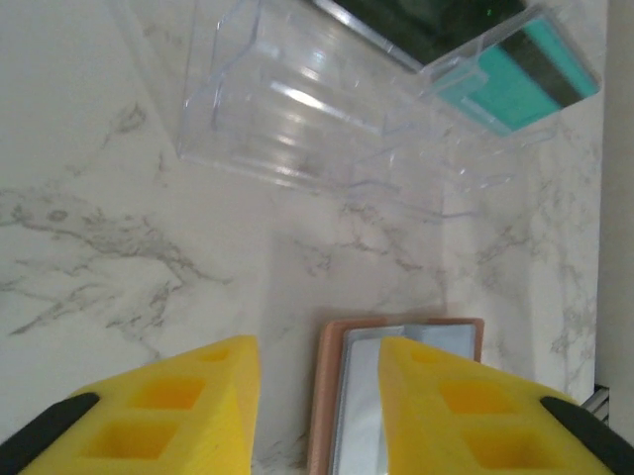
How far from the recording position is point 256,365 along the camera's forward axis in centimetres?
9.0

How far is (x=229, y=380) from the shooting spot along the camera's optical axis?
6.9cm

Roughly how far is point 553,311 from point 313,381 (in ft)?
1.192

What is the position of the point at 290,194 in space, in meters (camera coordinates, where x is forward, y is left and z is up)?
(0.199, 0.013, 0.021)

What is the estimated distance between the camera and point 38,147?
130mm

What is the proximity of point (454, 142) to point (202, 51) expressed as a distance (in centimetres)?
20.4

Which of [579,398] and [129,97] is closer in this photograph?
[129,97]

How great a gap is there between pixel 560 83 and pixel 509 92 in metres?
0.025

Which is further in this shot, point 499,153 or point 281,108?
point 499,153

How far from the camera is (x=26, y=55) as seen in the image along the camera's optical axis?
0.127 m

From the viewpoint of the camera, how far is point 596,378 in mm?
633

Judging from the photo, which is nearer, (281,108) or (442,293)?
(281,108)

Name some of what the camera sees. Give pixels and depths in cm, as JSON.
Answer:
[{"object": "card holder", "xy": [359, 395], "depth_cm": 21.6}]

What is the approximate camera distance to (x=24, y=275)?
12.8 centimetres

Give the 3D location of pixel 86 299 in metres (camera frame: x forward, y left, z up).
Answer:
(0.140, 0.084, -0.023)

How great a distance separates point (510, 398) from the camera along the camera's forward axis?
2.50 inches

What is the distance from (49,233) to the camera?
0.435 feet

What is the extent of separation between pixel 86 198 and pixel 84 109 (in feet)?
0.105
